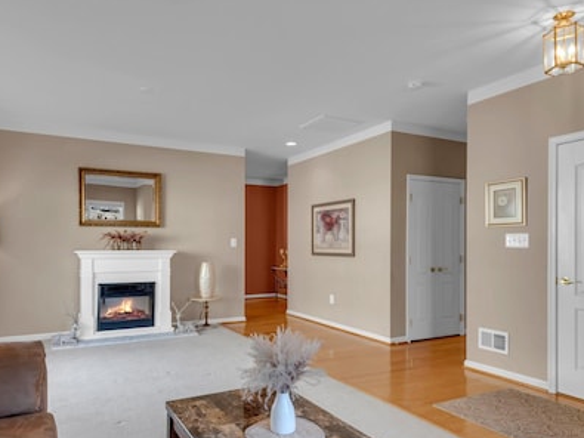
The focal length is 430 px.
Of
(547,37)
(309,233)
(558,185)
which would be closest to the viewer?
(547,37)

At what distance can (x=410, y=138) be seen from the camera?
17.3 feet

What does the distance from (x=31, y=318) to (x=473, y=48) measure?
529 centimetres

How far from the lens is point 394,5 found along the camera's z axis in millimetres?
2723

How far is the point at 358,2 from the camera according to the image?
8.80 feet

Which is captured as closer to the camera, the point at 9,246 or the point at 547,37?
the point at 547,37

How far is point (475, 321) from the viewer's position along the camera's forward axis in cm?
402

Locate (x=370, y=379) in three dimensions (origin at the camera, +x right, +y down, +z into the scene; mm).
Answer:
(669, 1383, 3654)

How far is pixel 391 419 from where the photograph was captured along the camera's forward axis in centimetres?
280

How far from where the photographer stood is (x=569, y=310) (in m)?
3.34

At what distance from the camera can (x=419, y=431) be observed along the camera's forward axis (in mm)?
2629

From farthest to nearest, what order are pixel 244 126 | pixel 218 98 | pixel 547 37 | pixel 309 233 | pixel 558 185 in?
pixel 309 233 > pixel 244 126 > pixel 218 98 > pixel 558 185 > pixel 547 37

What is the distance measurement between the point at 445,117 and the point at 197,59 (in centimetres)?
290

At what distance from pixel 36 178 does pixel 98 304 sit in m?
1.68

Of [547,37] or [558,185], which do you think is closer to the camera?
[547,37]

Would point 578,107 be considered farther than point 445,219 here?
No

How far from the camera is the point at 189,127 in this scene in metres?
5.38

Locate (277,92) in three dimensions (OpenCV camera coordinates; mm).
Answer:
(-149, -1186, 4180)

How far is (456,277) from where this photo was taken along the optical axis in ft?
18.2

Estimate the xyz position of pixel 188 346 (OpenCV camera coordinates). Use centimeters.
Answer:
(-117, 144, 471)

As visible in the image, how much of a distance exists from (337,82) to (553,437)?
3090 millimetres

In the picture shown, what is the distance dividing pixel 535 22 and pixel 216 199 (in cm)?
434

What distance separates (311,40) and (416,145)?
259 cm
